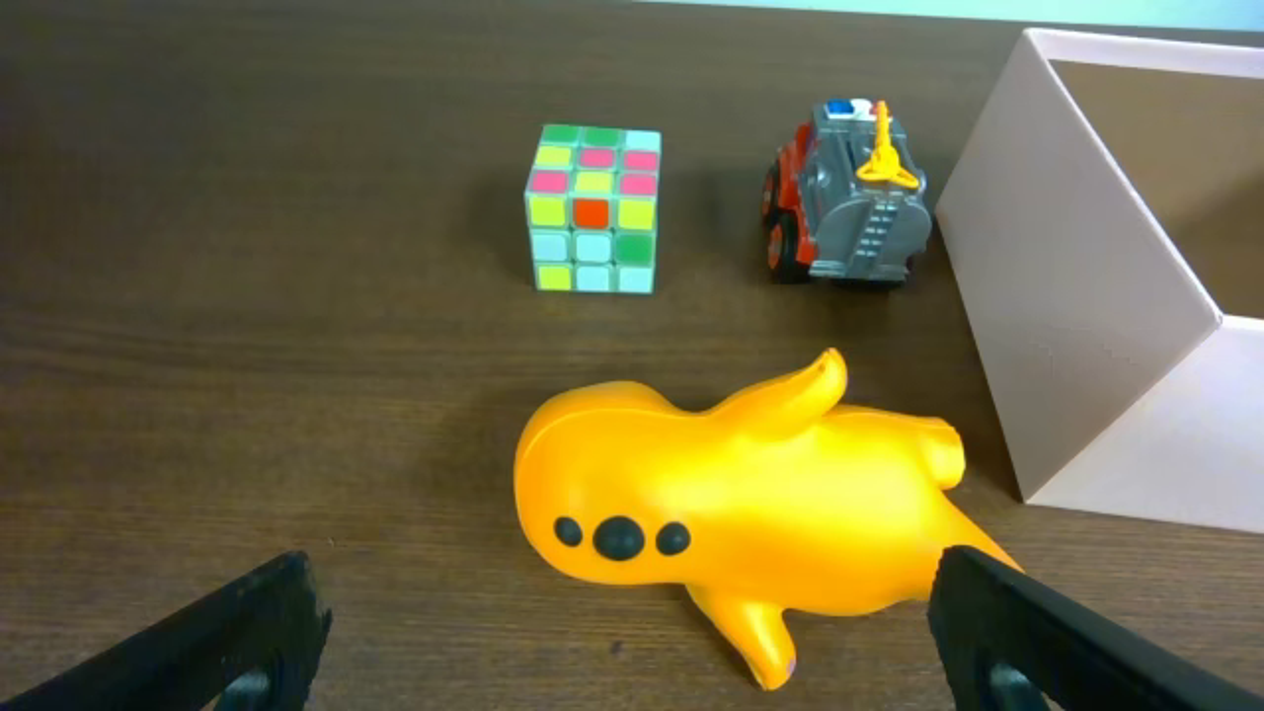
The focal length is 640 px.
<question>Cropping away the upper part of the picture bit by bit, which of the pastel puzzle cube @ (589,196) or the orange toy animal @ (765,500) is the last to remain?</question>
<answer>the orange toy animal</answer>
<question>To drag a selection box from the center of the orange toy animal @ (765,500) to the center of the pastel puzzle cube @ (589,196) in top-origin pixel coordinates, would the y displacement be positive or negative?</question>
<answer>negative</answer>
